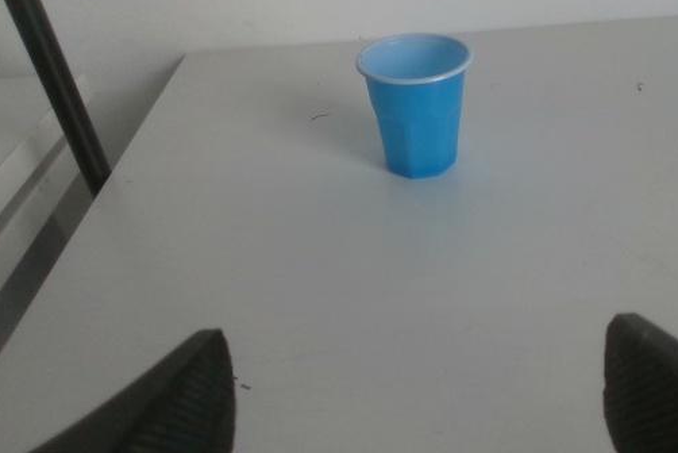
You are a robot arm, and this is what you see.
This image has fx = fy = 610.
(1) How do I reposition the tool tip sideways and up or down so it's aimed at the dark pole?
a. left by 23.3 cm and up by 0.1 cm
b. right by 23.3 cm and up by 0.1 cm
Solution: a. left by 23.3 cm and up by 0.1 cm
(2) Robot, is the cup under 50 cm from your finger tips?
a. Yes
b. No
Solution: a. Yes
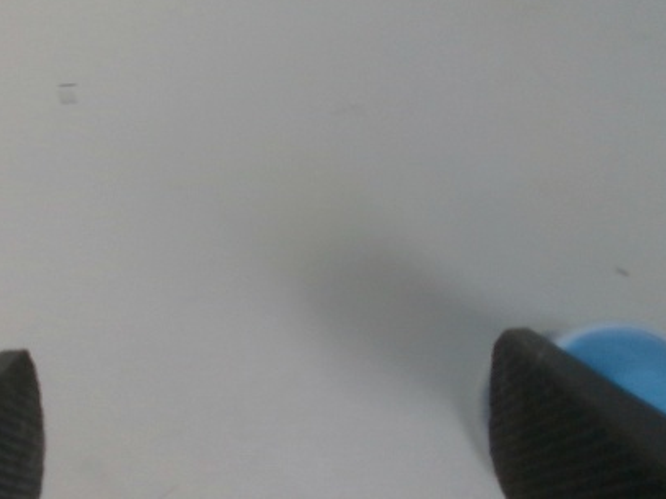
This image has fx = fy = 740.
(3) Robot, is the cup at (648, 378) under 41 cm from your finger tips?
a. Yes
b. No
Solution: a. Yes
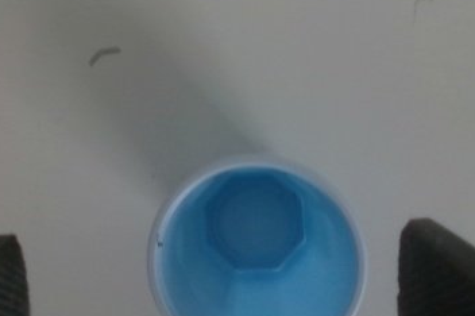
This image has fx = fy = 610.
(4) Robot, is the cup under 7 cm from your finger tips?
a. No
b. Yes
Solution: a. No
